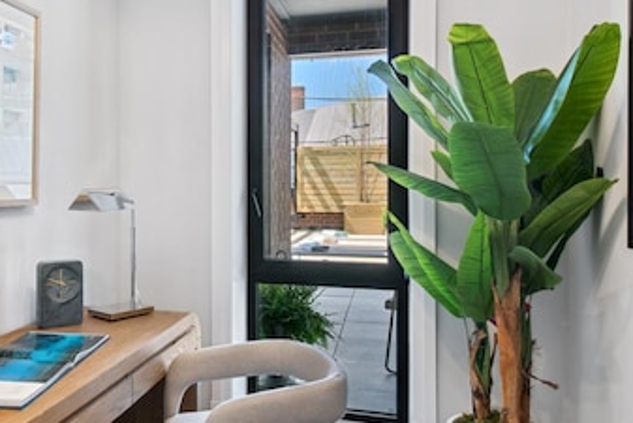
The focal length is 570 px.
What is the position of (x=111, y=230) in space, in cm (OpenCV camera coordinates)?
(-96, 9, 257)

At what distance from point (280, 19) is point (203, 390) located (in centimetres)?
179

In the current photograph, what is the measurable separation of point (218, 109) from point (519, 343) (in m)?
1.49

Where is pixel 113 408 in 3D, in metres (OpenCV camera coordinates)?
(-0.57, 0.55, 1.55)

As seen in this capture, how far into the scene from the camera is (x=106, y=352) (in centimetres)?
166

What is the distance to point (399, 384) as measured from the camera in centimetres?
277

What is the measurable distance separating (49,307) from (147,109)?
1.10 m

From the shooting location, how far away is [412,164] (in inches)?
98.6

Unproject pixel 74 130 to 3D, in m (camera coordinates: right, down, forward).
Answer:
(-1.00, -0.33, 2.22)

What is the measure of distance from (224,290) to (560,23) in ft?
5.75

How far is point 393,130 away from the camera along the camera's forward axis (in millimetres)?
2664

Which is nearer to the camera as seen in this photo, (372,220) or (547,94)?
(547,94)

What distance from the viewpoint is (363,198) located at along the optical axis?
2.75 m

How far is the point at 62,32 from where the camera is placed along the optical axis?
2126 millimetres

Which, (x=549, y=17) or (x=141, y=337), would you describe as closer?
(x=141, y=337)

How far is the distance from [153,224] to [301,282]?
76 centimetres

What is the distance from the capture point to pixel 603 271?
6.84 feet

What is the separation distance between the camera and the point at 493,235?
198cm

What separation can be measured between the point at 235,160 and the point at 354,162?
56 centimetres

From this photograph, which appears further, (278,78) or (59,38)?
(278,78)

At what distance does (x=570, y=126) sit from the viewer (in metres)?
1.93
